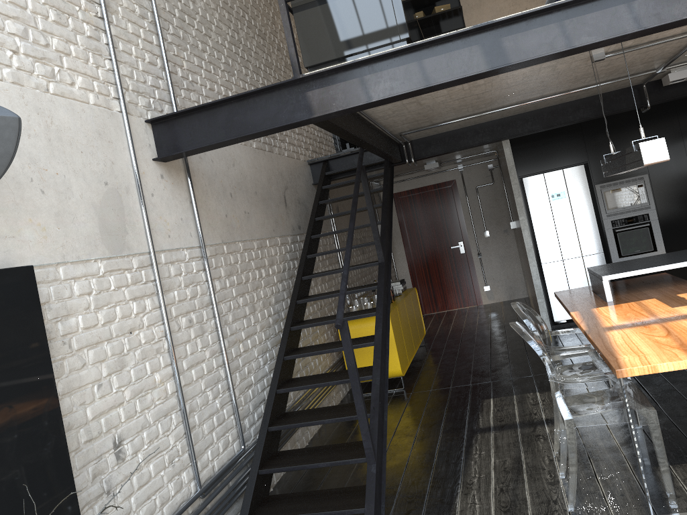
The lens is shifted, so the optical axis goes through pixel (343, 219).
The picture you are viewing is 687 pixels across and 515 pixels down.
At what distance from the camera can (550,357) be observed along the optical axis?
3.37 metres

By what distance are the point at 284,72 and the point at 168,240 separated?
140 inches

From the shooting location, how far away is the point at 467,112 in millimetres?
5381

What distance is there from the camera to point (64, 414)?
2.40m

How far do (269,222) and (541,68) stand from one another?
2.47 metres

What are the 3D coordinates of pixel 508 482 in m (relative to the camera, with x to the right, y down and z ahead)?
(0.95, 1.53, 3.44)

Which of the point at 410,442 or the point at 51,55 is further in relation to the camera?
the point at 410,442

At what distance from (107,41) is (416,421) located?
362 cm

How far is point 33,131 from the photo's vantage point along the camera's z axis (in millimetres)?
2578

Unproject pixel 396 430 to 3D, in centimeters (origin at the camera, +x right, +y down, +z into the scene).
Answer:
(42, 170, 478)

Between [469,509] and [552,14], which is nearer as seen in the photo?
[552,14]

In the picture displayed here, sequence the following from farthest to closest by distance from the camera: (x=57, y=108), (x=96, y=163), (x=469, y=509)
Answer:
(x=469, y=509), (x=96, y=163), (x=57, y=108)

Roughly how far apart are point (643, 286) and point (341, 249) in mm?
2417

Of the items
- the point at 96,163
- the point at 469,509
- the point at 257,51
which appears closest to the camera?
the point at 96,163

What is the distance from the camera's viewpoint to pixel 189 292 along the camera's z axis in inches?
140

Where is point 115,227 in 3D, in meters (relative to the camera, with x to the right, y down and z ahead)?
(-1.15, 0.04, 2.99)

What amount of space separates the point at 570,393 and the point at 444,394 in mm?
1148

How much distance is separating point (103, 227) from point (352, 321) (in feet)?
11.4

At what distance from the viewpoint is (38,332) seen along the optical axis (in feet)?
7.37

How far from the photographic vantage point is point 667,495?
9.34ft

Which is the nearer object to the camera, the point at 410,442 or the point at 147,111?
the point at 147,111

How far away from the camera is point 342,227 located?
749 cm

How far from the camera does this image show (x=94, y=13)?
321 cm
